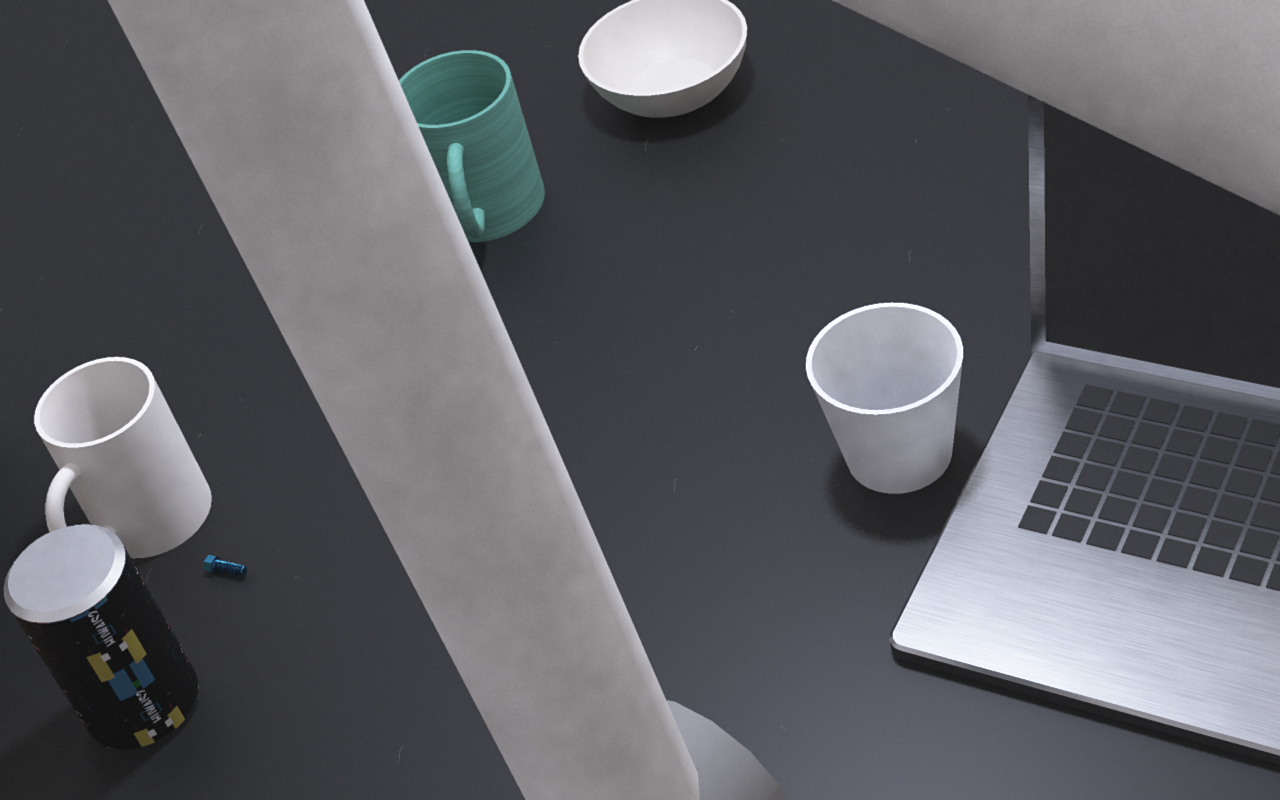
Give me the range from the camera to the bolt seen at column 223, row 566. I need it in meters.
~1.24 m
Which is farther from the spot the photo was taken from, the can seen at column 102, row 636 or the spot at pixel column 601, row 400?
the spot at pixel column 601, row 400
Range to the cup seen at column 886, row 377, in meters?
~1.20 m
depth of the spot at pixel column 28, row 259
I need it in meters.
~1.49 m
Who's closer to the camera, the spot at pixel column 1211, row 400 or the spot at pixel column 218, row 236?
the spot at pixel column 1211, row 400
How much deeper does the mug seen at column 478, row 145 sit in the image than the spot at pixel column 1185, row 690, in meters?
~0.31 m
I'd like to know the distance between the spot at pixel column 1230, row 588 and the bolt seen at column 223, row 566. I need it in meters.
~0.57 m
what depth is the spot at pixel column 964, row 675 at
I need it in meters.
~1.08 m
